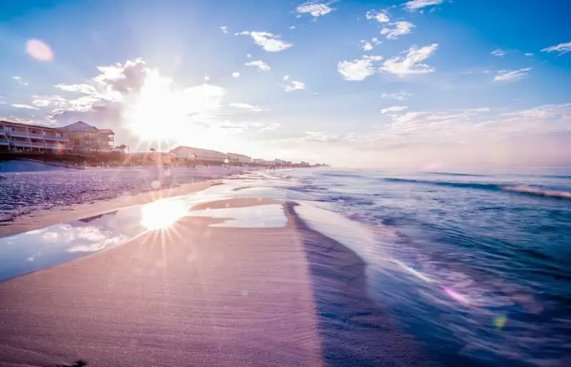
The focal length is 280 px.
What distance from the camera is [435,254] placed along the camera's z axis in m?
8.11

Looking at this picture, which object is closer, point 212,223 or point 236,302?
point 236,302

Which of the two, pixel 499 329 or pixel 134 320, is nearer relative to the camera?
pixel 134 320

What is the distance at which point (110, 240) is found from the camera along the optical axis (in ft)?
24.9

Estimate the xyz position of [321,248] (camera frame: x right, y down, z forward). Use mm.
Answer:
(969, 1756, 7469)

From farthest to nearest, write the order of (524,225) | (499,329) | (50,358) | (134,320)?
(524,225) > (499,329) > (134,320) > (50,358)

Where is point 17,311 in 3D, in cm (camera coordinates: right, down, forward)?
(-347, 166, 359)

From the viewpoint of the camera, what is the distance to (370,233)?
1043 centimetres

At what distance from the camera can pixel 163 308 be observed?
3758 millimetres

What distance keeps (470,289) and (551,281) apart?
7.72 ft

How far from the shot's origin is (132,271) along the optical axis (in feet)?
16.8

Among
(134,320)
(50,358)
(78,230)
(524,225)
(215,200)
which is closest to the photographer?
(50,358)

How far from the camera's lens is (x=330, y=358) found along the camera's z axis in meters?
2.88

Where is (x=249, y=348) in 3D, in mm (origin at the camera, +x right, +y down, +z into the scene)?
(-385, 1756, 2965)

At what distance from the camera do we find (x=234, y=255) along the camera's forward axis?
6.40 meters

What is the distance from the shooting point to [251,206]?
14836 millimetres

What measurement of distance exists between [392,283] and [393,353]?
8.51ft

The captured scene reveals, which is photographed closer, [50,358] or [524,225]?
[50,358]

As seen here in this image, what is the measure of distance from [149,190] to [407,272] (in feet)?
69.6

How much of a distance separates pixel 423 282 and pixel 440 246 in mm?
3743

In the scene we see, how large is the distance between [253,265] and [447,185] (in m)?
36.4

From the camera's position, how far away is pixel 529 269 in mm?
7086

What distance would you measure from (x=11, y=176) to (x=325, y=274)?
44.3 meters
